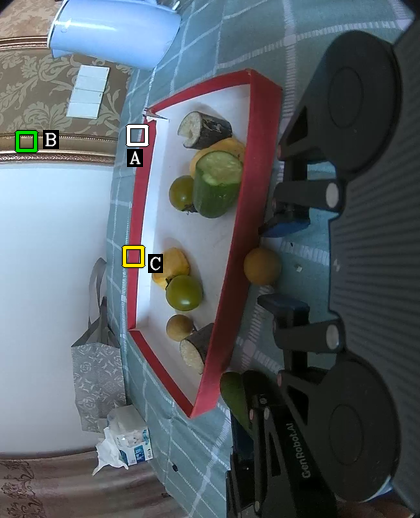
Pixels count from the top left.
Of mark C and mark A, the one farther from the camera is mark A.
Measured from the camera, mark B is 43.1 centimetres away.
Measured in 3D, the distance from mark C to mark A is 24.8 centimetres.
